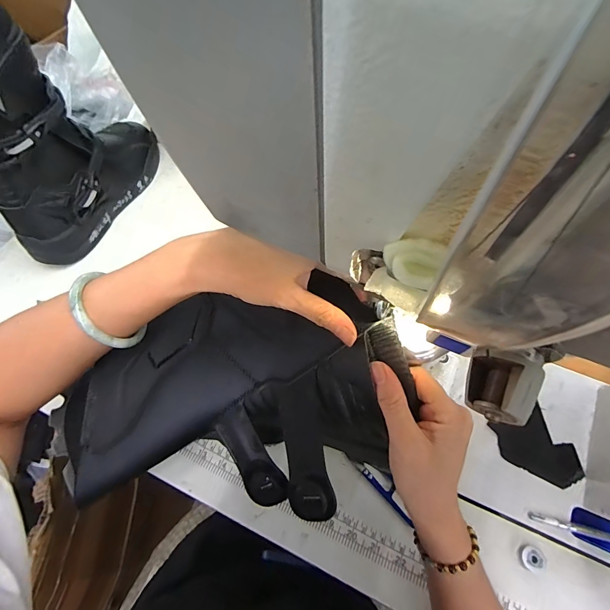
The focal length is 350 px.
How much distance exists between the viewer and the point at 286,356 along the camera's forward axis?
10.84 inches

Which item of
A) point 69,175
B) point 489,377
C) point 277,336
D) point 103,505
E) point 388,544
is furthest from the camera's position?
point 103,505

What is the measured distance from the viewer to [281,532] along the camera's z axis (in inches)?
14.24

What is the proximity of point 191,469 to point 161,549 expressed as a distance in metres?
0.318

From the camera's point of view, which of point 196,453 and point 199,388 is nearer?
point 199,388

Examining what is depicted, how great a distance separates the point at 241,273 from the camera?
244mm

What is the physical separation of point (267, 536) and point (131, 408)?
197mm

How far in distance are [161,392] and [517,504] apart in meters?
0.380

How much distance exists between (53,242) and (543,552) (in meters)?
0.697

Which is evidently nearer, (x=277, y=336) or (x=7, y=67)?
(x=277, y=336)

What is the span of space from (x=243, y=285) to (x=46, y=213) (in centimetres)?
39.5

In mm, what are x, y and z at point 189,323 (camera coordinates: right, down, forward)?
(-99, 16, 303)

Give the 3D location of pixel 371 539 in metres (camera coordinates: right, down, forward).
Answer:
(0.067, 0.238, 0.358)

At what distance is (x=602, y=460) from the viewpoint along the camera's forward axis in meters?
0.380

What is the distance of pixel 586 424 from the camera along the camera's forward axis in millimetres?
400

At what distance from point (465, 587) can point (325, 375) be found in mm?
190

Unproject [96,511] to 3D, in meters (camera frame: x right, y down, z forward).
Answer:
(-0.369, 0.366, 0.624)

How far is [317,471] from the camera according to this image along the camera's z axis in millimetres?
259

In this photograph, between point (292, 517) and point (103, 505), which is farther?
point (103, 505)

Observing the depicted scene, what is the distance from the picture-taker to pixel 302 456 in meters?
0.264

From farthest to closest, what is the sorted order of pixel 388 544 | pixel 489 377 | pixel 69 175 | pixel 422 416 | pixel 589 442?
pixel 69 175 > pixel 589 442 > pixel 388 544 > pixel 422 416 > pixel 489 377

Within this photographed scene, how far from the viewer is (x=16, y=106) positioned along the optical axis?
381mm

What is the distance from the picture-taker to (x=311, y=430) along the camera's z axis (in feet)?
0.871
